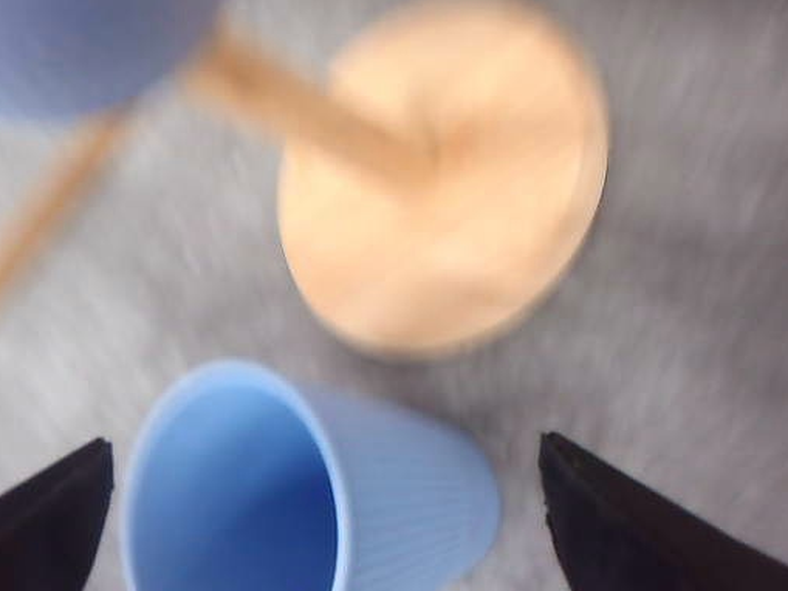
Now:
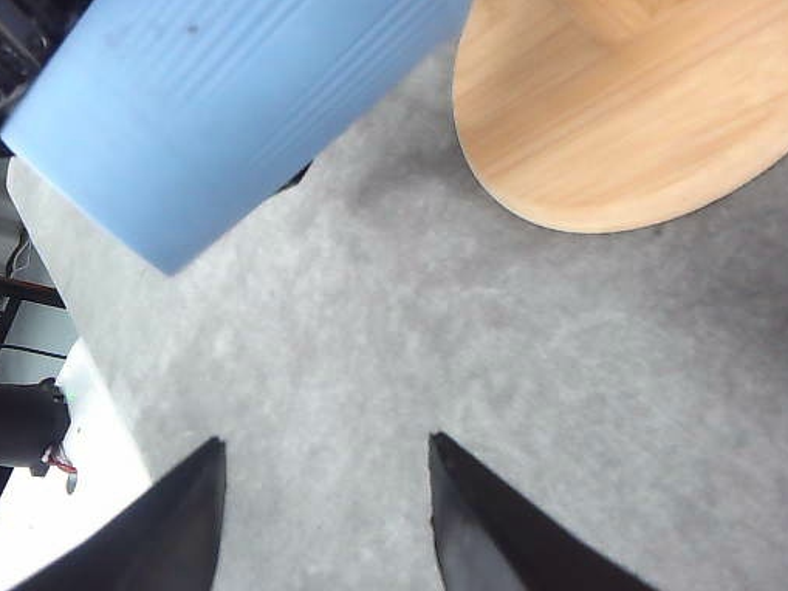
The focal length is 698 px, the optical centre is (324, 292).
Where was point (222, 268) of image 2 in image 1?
[77, 403]
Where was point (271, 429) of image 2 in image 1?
hidden
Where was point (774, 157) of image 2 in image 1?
[539, 289]
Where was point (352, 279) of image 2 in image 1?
hidden
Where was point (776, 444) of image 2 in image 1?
hidden
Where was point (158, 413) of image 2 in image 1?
hidden
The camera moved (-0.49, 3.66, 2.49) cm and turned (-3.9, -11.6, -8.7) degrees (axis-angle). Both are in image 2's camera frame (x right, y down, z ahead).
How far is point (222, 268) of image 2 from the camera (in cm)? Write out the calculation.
Match in image 1: (77, 403)
Lens distortion: small
With the camera's turn undone = (77, 403) rotated by (3.9, 11.6, 8.7) degrees = (219, 324)
Disparity in y = 324 - 268 = 56 px
Pixels from centre = 324 - 292 = 32 px
Depth = (focal length * move down - pixels from centre * move ahead) / disparity = (698 * 3.66 - 32 * 2.49) / 56 = (2554.68 - 79.68) / 56 = 2475 / 56 = 44.2 cm
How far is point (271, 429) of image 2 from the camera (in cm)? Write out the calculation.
Match in image 1: hidden, so can't triangulate
Depth ~ 35.8 cm
